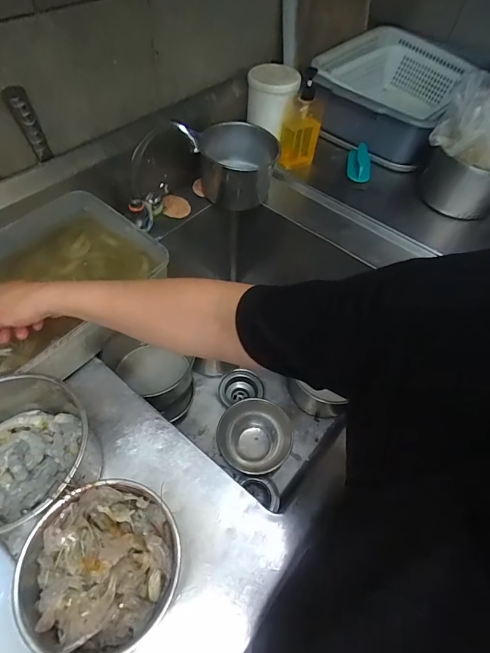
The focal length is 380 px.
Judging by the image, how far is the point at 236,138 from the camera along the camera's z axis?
86.0cm

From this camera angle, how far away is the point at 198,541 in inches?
19.11

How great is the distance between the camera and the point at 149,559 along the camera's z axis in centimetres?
38.6

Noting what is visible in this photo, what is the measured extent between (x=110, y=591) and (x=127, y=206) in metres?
0.64

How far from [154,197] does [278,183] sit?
30.2 cm

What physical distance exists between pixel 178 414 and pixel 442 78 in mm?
1177

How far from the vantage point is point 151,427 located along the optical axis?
55.7cm

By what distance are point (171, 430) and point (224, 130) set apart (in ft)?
2.16

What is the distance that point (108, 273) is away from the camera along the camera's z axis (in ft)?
2.14

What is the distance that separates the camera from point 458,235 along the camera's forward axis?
0.88 meters

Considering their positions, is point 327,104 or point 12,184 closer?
point 12,184

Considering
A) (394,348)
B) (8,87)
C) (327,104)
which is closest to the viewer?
(394,348)

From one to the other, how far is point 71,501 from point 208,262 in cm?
82.4

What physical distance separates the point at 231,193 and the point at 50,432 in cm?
57.9

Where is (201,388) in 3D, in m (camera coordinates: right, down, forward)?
(-0.114, 0.161, 0.979)

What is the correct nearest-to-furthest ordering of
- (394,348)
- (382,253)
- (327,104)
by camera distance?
(394,348)
(382,253)
(327,104)

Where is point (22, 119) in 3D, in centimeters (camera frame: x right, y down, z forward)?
(-33.5, -31.1, 56.7)

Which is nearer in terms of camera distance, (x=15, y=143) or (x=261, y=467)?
(x=15, y=143)

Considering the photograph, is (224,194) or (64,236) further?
(224,194)

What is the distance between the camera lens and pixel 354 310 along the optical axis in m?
0.38

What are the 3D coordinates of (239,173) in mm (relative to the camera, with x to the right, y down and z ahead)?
(-12, -312, 770)

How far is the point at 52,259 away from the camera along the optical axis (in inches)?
24.67

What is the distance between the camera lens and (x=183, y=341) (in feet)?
1.41
